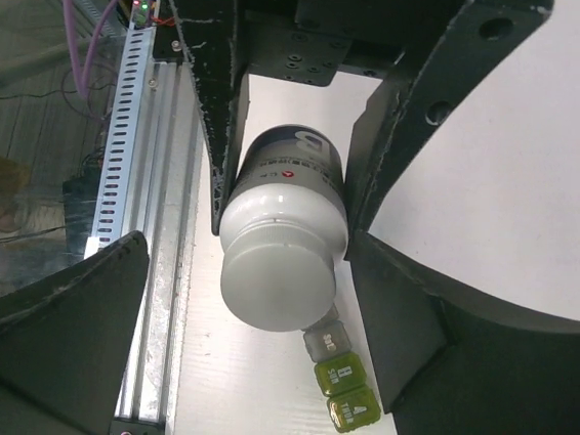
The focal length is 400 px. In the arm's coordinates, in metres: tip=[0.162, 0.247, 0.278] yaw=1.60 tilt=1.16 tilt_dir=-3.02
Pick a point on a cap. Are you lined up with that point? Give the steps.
Cap: at (278, 286)
Spot straight below the gripper: (249, 239)
Gap right in the picture ≈ 0.011 m
Gap up in the picture ≈ -0.018 m
Picture right, in the arm's axes = (cos(yaw), sin(yaw)) = (cos(1.60), sin(1.60)) = (-0.029, 1.000)
Picture up, in the arm's axes = (-sin(yaw), cos(yaw)) = (-1.000, -0.029)
Move = gap right × picture right + gap up × picture up = 0.011 × (-0.029, 1.000) + (-0.018) × (-1.000, -0.029) = (0.018, 0.012) m
Target = tip + move = (0.162, 0.247) + (0.018, 0.012) = (0.180, 0.259) m
Length of the move = √(0.018² + 0.012²) = 0.022 m
Lined up (within 0.02 m)? 0.022 ≥ 0.02, so no
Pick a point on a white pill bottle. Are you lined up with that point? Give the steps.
White pill bottle: at (283, 225)
Spot straight below the gripper: (249, 239)
Gap right in the picture ≈ 0.014 m
Gap up in the picture ≈ 0.002 m
Picture right, in the arm's axes = (cos(yaw), sin(yaw)) = (cos(1.60), sin(1.60)) = (-0.029, 1.000)
Picture up, in the arm's axes = (-sin(yaw), cos(yaw)) = (-1.000, -0.029)
Move = gap right × picture right + gap up × picture up = 0.014 × (-0.029, 1.000) + 0.002 × (-1.000, -0.029) = (-0.002, 0.014) m
Target = tip + move = (0.162, 0.247) + (-0.002, 0.014) = (0.160, 0.261) m
Length of the move = √((-0.002)² + 0.014²) = 0.014 m
Lined up (within 0.02 m)? 0.014 < 0.02, so yes
